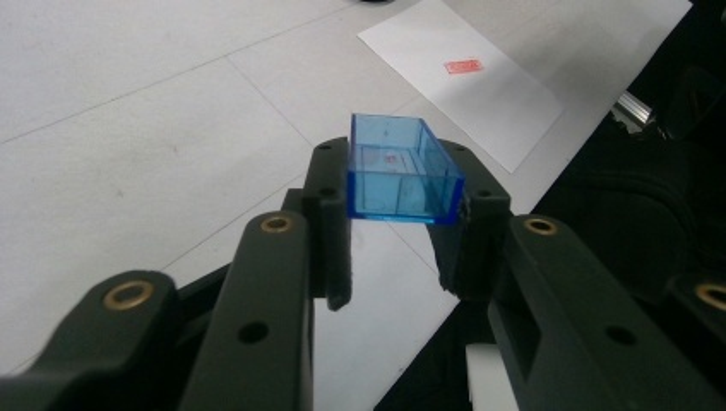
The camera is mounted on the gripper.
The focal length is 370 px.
Find the depth of point x=267, y=256.
(1) 6.9 centimetres (2) 3.4 centimetres
=> (1)
Point x=267, y=256 is how far from point x=468, y=259?
(1) 2.5 centimetres (2) 5.0 centimetres (3) 9.8 centimetres (4) 19.2 centimetres
=> (2)
Depth to point x=315, y=182, please.
(1) 9.3 centimetres (2) 2.5 centimetres (3) 6.0 centimetres (4) 3.8 centimetres
=> (1)
What's farther from the viewpoint: point x=65, y=281 or point x=517, y=151?
(1) point x=65, y=281 (2) point x=517, y=151
=> (2)
